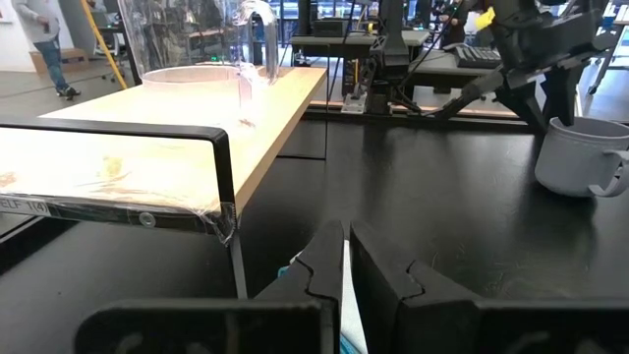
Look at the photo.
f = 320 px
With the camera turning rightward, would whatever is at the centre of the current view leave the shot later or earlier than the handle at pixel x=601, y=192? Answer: Earlier
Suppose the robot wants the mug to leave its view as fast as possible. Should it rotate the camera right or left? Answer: Left
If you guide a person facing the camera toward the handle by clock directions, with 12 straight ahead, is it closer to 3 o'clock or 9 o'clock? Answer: 9 o'clock
